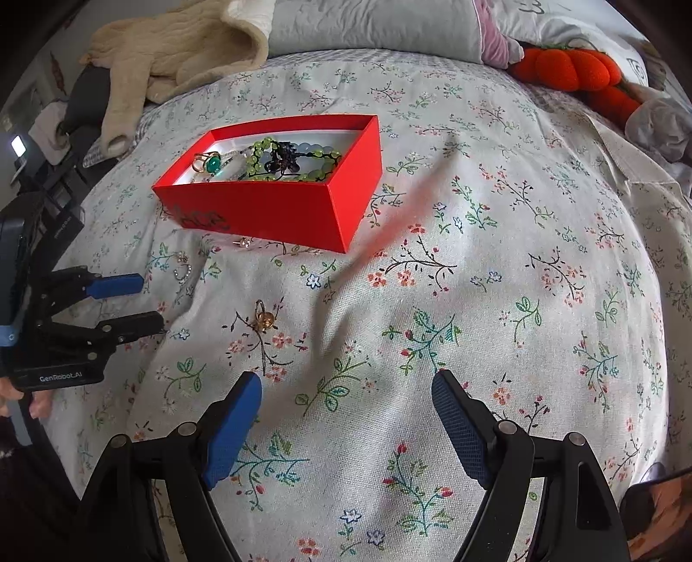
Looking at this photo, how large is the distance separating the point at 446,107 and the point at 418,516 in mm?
444

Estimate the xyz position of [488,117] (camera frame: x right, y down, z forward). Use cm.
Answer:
(20.0, -26.5, 26.9)

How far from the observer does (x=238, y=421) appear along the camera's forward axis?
0.085m

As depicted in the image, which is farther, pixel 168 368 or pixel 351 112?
pixel 351 112

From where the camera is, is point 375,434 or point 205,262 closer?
point 375,434

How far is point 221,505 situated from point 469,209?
25.4cm

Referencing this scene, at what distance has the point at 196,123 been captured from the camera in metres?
0.388

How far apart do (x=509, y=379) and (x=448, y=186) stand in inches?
5.77

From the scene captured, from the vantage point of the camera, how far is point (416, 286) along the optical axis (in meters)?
0.159

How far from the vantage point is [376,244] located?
0.170 m

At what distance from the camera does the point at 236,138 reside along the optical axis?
0.206 metres

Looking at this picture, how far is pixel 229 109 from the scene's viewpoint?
0.383 metres

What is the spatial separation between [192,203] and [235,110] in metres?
0.366

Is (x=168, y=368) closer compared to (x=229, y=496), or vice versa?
(x=229, y=496)

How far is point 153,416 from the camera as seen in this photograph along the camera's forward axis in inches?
4.71

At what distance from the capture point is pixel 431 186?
0.191 metres

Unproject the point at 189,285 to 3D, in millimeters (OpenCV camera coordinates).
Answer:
(-122, -15, 181)
